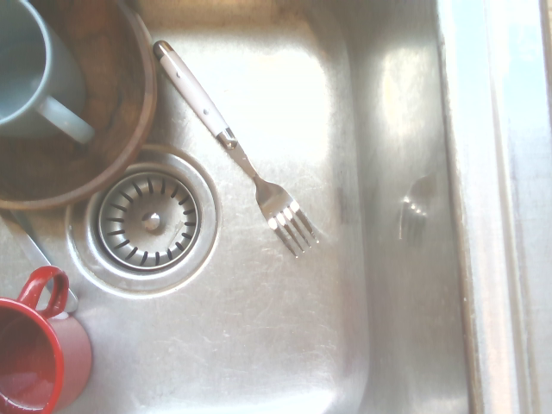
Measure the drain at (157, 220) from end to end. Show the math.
Real size ≈ 7.7 cm
Edge pixels: (99, 220), (198, 220)
Size in pixels = 198 - 99 = 99 px
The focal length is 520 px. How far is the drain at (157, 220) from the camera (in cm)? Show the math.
Depth = focal length * real size / size in pixels = 520 * 7.7 / 99 = 40.4 cm
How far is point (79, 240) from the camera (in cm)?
40.8
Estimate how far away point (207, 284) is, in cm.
40.7
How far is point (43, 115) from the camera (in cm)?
33.3
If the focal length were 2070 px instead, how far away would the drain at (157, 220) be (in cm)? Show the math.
Depth = focal length * real size / size in pixels = 2070 * 7.7 / 99 = 161.0 cm
